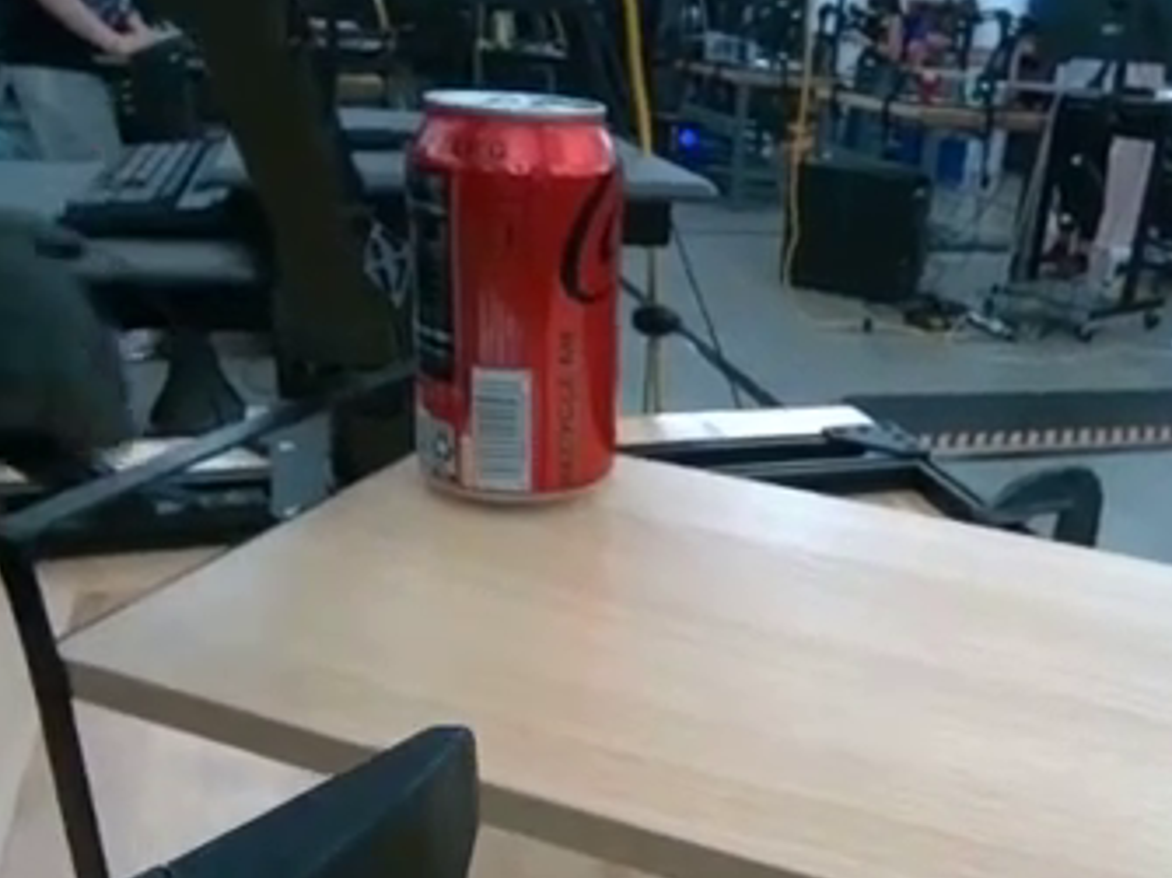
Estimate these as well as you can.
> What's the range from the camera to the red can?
0.34 metres
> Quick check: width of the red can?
0.06 metres
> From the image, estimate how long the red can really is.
0.12 metres
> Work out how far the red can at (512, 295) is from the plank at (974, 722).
0.18 metres
